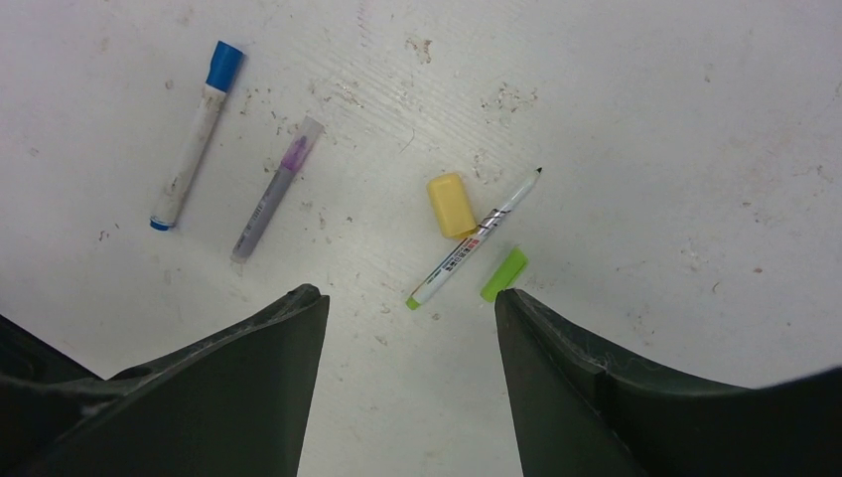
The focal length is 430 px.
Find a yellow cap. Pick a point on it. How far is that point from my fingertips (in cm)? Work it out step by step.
Where the fingertips would meet: pixel (409, 290), depth: about 14.9 cm
Yellow cap: pixel (446, 188), depth: about 28.7 cm
Forward = object depth - fingertip depth = 28.7 - 14.9 = 13.8 cm
Right of the fingertips: about 2.2 cm
Down from the fingertips: about -5.1 cm
Straight-line distance = sqrt(forward^2 + right^2 + down^2) = sqrt(13.8^2 + 2.2^2 + (-5.1)^2) = 14.9 cm
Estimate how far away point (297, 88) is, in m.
0.305
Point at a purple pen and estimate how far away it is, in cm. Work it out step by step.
Location: (311, 128)
Edge pixels: (235, 260), (315, 120)
Apparent size = sqrt((315 - 235)^2 + (260 - 120)^2) = 161 px
True size: about 11.8 cm
Distance from the camera = focal length * true size / apparent size = 430 * 11.8 / 161 = 31.5 cm
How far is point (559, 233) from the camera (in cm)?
29.8
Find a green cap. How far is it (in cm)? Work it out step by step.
Location: (515, 262)
Edge pixels: (485, 300), (523, 253)
Apparent size = sqrt((523 - 485)^2 + (300 - 253)^2) = 60 px
True size: about 4.1 cm
Distance from the camera = focal length * true size / apparent size = 430 * 4.1 / 60 = 29.4 cm
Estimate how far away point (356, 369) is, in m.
0.327
